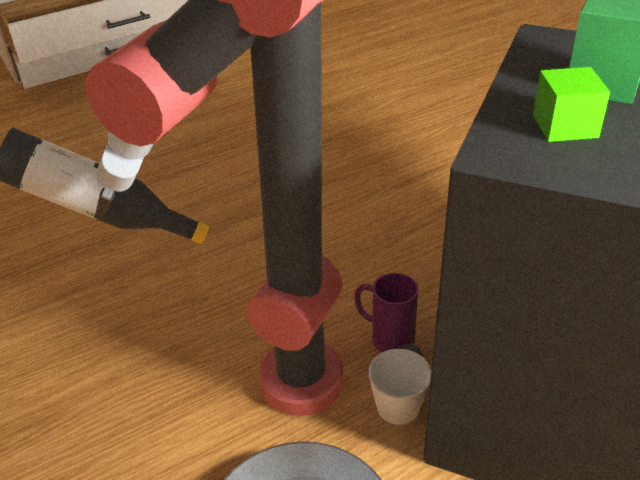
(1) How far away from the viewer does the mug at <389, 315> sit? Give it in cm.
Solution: 110.9 centimetres
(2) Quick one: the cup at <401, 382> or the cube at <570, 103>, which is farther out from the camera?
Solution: the cup
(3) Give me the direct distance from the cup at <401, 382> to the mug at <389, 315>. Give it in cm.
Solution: 10.0 centimetres
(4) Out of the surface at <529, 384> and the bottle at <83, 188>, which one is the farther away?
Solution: the bottle at <83, 188>
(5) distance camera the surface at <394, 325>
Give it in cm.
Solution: 112.1 centimetres
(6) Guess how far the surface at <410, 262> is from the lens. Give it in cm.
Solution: 132.8 centimetres
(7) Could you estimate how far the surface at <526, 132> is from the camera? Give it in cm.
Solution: 74.7 centimetres
